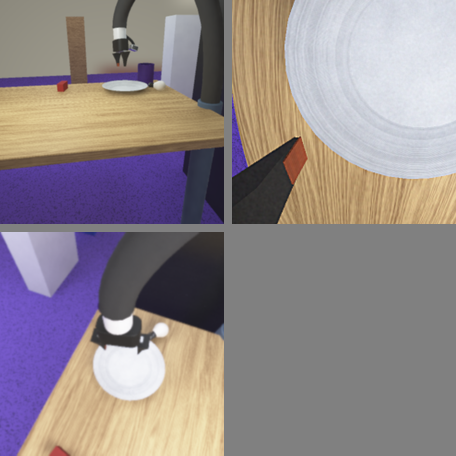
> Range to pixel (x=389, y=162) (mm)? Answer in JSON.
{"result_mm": 220}
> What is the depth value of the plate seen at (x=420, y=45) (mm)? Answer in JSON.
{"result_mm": 175}
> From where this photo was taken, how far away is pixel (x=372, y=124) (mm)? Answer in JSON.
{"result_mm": 214}
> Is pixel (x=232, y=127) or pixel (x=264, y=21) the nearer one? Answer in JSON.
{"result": "pixel (x=264, y=21)"}
